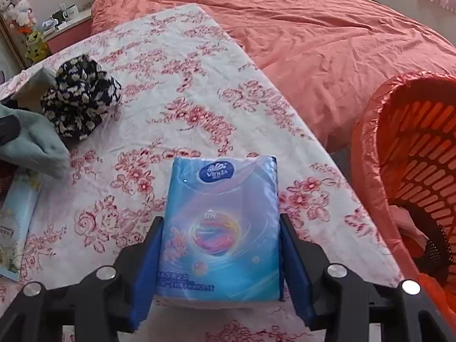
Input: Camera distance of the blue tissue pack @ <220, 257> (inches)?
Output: 3.9 inches
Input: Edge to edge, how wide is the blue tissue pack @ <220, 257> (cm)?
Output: 5.0 centimetres
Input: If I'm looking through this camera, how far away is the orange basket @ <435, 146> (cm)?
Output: 26.5 centimetres
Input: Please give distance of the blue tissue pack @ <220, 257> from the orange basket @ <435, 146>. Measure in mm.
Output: 335 millimetres
